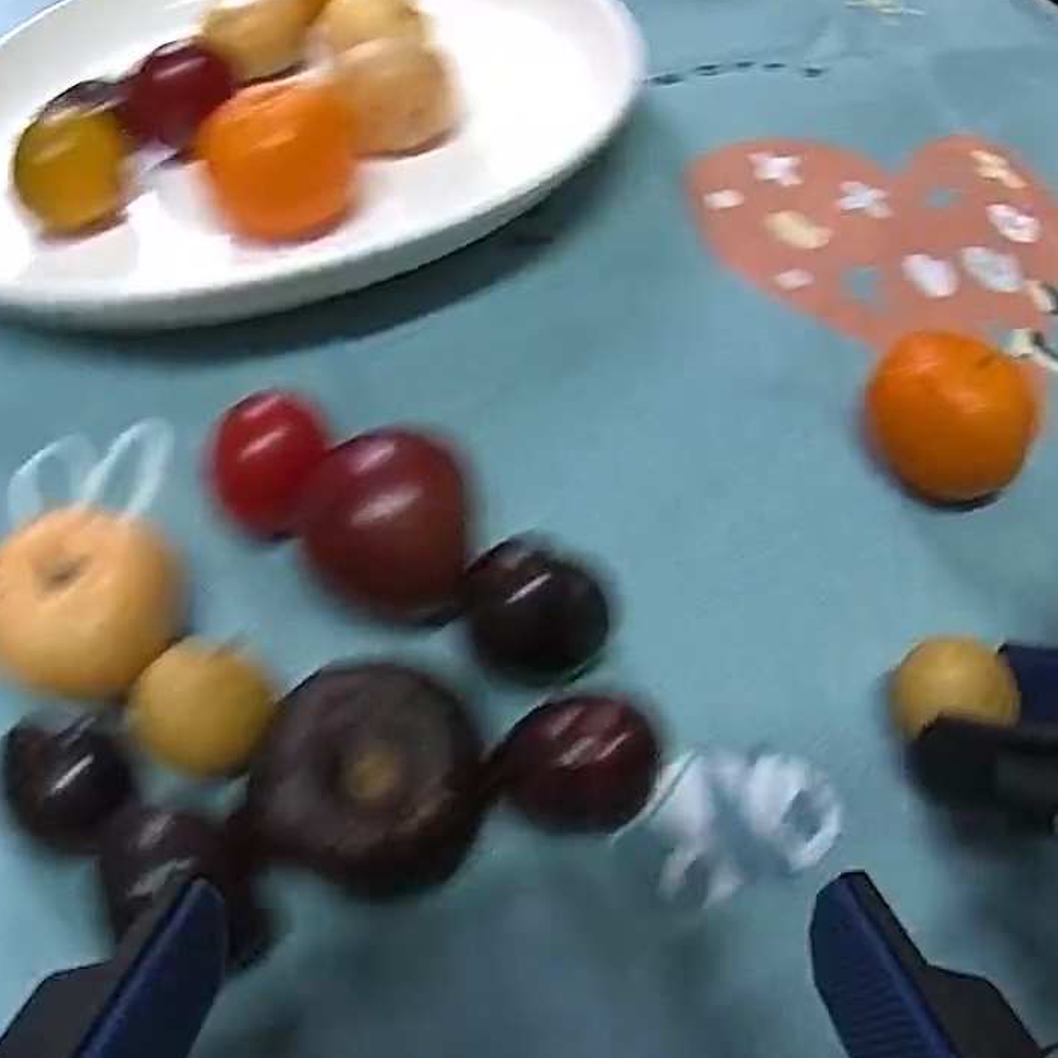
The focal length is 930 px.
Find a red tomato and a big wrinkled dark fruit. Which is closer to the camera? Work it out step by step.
Red tomato: pixel (267, 442), depth ≈ 19.0 cm
Big wrinkled dark fruit: pixel (367, 791), depth ≈ 16.1 cm
Comparison: 16.1 < 19.0
Closer to the camera: big wrinkled dark fruit
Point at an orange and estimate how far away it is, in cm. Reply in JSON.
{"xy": [954, 409], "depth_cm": 19.6}
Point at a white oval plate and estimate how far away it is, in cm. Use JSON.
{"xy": [544, 49], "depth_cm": 28.7}
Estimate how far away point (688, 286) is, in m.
0.245
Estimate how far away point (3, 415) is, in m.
0.221
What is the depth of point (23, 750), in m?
0.162
